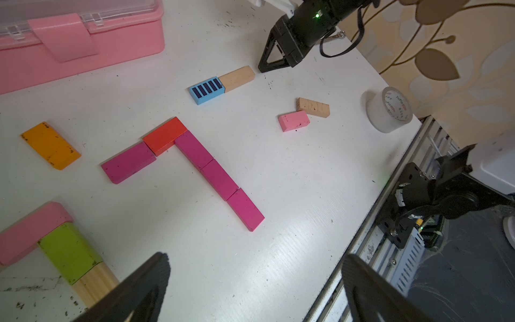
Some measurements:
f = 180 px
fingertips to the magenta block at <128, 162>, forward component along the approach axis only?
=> Around 0.159 m
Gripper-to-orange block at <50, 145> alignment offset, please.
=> Left: 0.263 m and up: 0.001 m
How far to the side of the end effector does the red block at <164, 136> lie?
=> Left: 0.140 m
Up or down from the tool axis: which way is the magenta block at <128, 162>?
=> Down
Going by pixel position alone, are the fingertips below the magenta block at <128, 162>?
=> Yes
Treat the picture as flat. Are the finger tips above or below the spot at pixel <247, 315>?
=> Above
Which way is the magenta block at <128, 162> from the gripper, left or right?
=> Left
